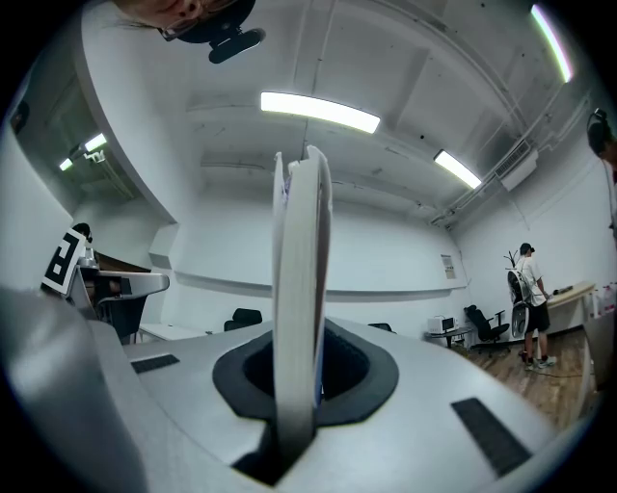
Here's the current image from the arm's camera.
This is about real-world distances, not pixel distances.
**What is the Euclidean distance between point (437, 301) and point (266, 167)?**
Straight line: 13.4 ft.

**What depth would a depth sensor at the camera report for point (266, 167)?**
Roughly 7.0 ft from the viewpoint.

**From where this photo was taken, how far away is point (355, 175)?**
Close to 7.8 ft.

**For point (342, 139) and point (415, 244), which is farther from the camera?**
That would be point (415, 244).

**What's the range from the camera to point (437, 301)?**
Estimated at 7.4 ft.

